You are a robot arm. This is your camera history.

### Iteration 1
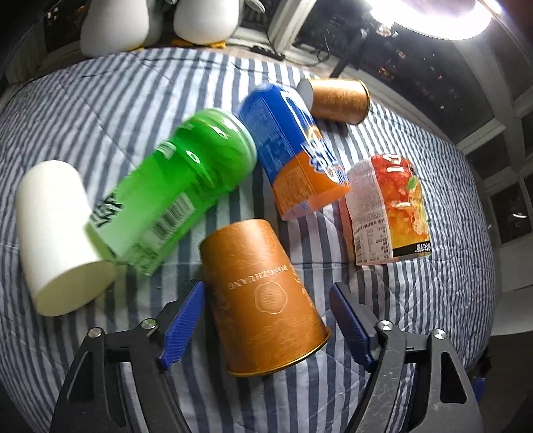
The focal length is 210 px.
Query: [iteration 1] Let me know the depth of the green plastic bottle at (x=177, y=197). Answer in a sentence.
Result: The estimated depth of the green plastic bottle at (x=177, y=197) from the camera is 4 inches.

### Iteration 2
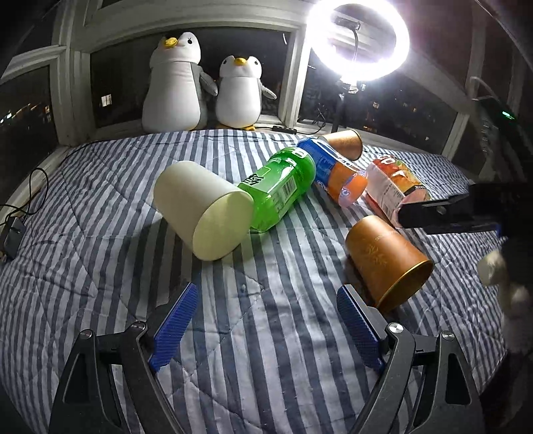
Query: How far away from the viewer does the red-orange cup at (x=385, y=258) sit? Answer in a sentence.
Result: The depth of the red-orange cup at (x=385, y=258) is 6 inches.
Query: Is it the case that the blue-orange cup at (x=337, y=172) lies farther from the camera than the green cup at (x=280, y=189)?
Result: Yes
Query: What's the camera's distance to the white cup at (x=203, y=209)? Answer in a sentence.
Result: Judging by eye, the white cup at (x=203, y=209) is 6 inches from the camera.
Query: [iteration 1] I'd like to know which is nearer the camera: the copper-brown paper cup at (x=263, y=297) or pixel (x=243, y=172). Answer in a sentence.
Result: Of the copper-brown paper cup at (x=263, y=297) and pixel (x=243, y=172), nearest the camera position is the copper-brown paper cup at (x=263, y=297).
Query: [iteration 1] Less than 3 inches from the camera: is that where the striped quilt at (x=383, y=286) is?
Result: No
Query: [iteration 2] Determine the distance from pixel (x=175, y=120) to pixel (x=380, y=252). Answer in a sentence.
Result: The Euclidean distance from pixel (x=175, y=120) to pixel (x=380, y=252) measures 19 inches.
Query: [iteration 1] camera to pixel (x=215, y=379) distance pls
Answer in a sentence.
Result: Pixel (x=215, y=379) is at a depth of 5 inches.
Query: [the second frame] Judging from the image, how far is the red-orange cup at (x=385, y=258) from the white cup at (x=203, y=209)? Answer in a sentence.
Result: The segment joining the red-orange cup at (x=385, y=258) and the white cup at (x=203, y=209) has a length of 6 inches.
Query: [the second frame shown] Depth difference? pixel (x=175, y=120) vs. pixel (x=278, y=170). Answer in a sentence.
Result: Relative to pixel (x=278, y=170), pixel (x=175, y=120) is further back by 7 inches.
